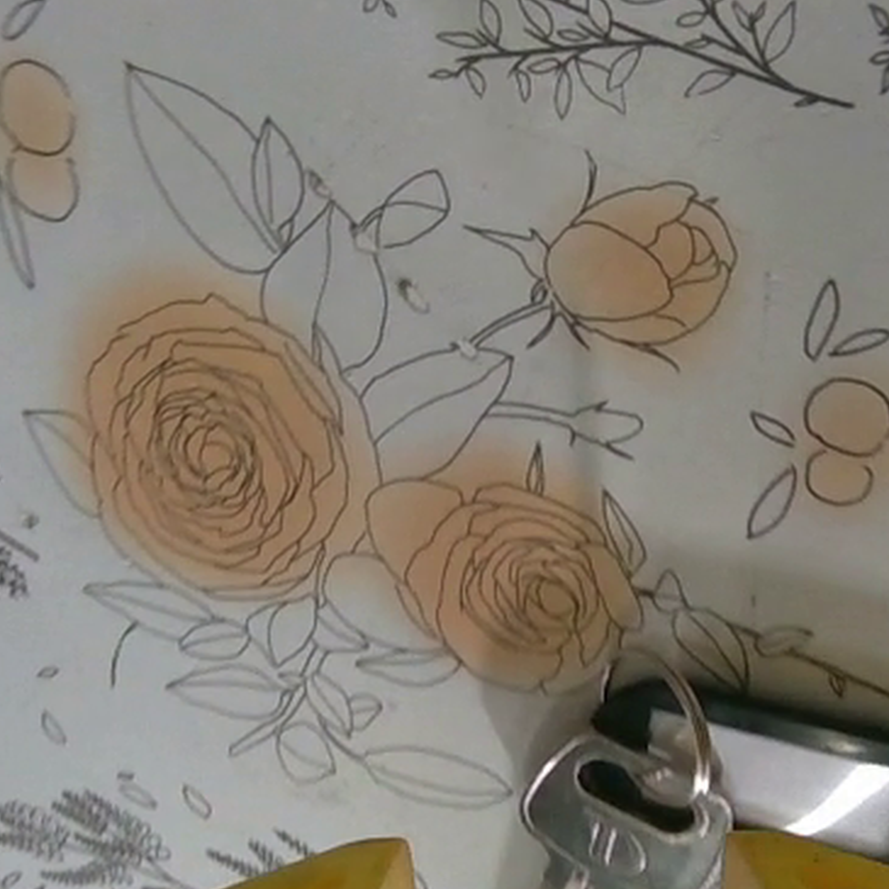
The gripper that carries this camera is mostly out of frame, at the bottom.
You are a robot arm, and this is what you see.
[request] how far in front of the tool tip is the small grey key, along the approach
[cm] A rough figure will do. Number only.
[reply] 2
